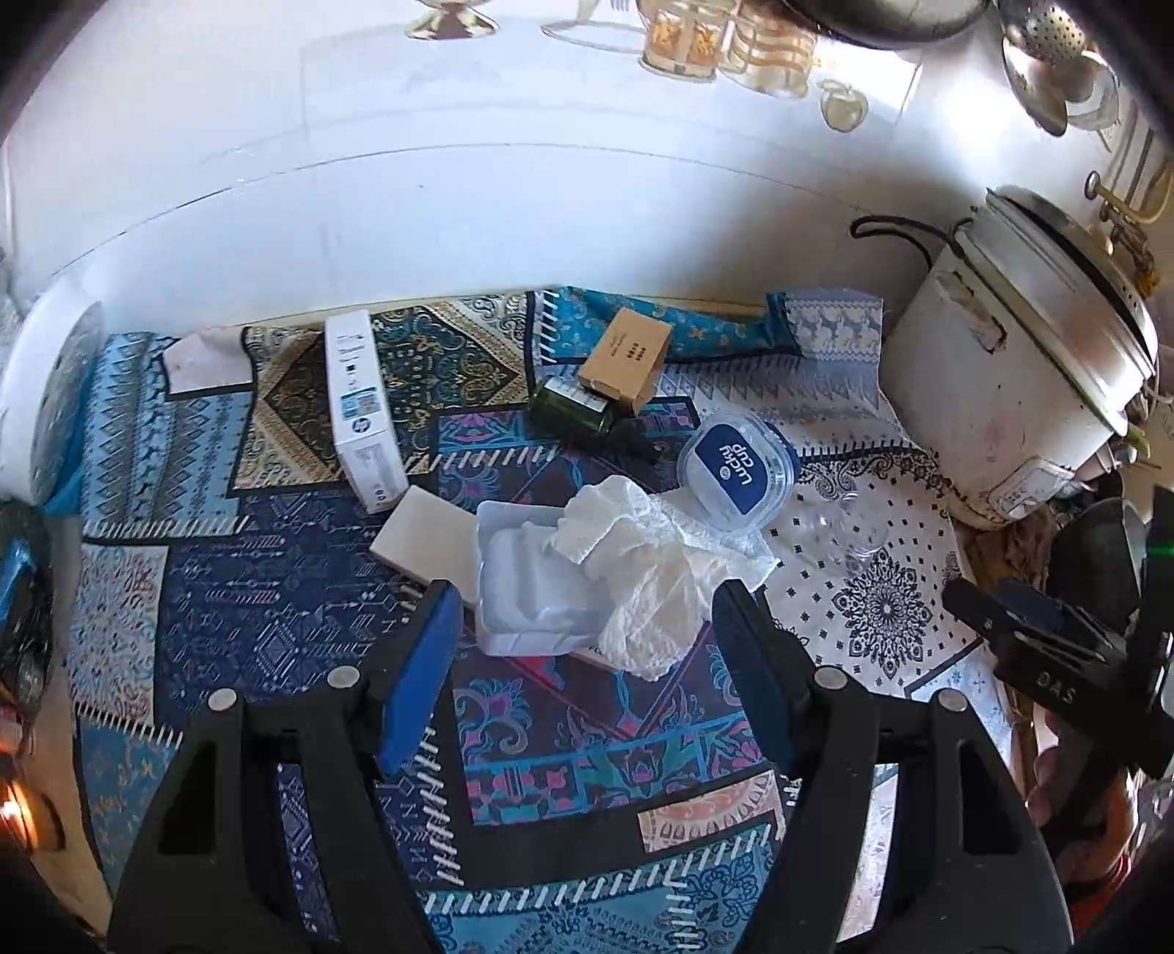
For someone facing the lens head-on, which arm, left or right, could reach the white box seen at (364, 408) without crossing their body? Right.
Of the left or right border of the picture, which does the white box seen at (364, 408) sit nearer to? Left.
